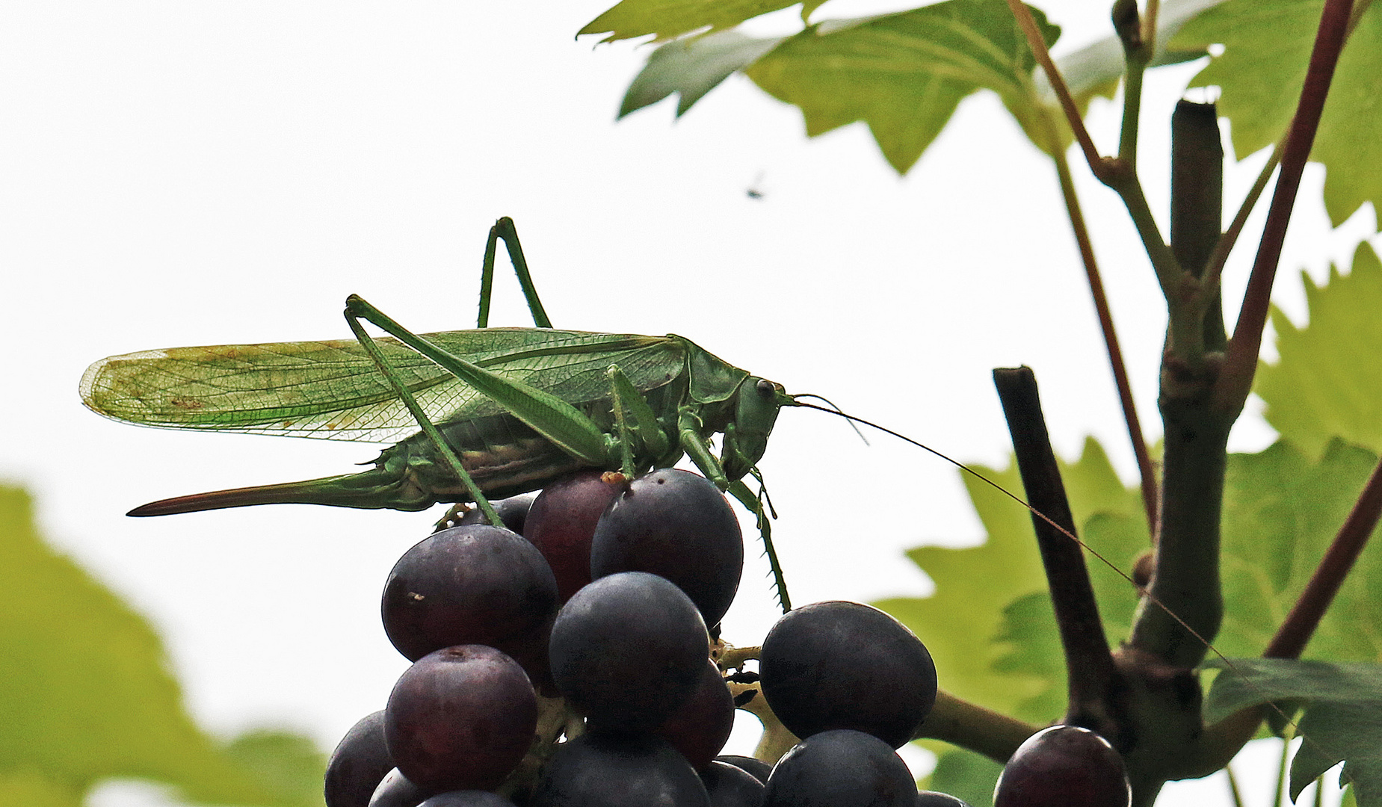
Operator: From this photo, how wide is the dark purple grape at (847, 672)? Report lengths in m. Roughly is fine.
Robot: 0.01 metres
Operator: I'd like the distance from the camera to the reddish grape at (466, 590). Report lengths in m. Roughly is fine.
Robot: 0.15 metres
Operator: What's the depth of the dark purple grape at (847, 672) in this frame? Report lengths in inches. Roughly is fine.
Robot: 6 inches
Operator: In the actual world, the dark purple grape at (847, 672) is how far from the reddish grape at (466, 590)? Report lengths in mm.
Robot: 34 millimetres
